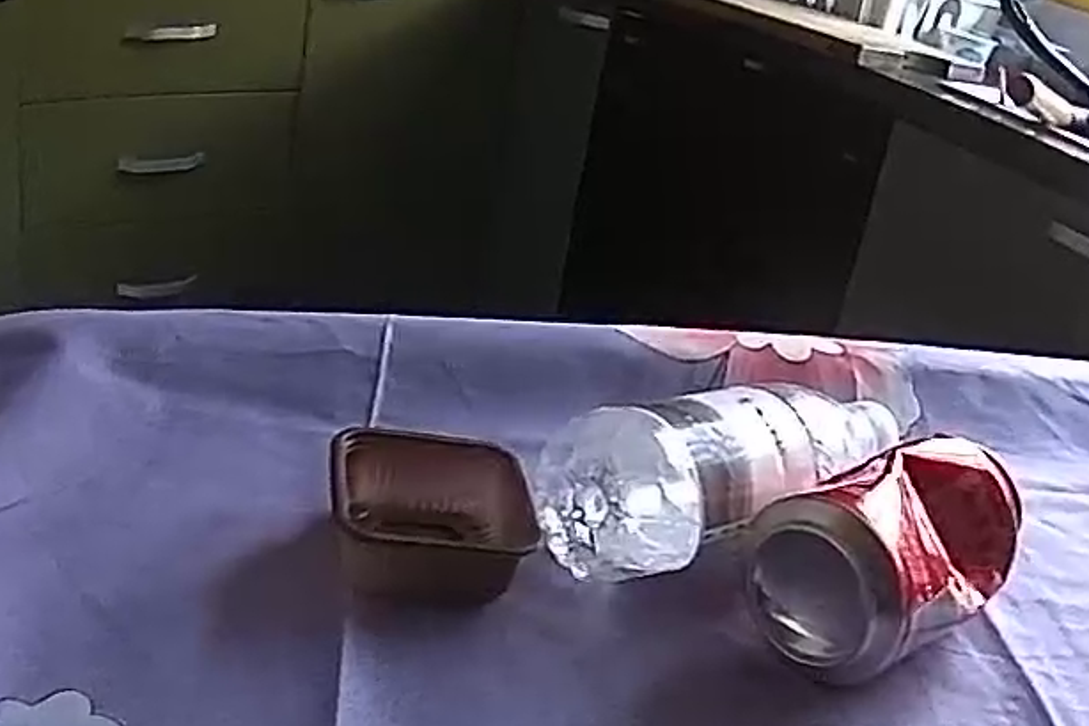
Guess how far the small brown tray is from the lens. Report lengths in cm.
37.8 centimeters
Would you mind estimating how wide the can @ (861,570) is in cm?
6.2 centimeters
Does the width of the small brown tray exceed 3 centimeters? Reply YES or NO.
YES
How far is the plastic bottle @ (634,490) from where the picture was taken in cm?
36.9 centimeters
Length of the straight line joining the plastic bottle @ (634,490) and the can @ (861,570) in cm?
8.2 centimeters
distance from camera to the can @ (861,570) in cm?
33.7 centimeters
